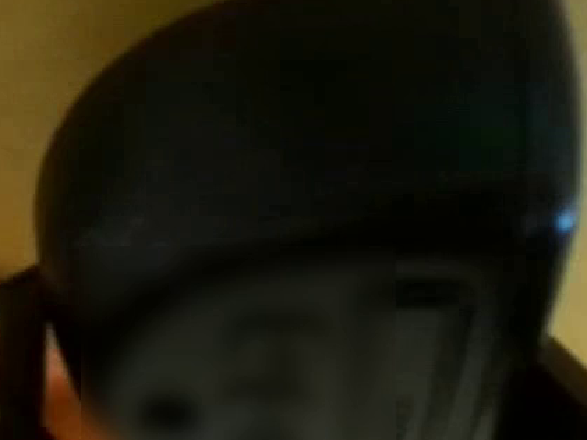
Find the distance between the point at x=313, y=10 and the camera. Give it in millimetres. ~126 mm.
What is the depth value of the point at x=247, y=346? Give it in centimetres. ~13.3 cm.
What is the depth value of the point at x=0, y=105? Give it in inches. ~6.7 in.
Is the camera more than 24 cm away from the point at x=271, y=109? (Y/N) N.
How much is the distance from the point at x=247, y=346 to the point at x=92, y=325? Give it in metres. ~0.020 m.
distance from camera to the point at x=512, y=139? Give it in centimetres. ~12.0 cm.
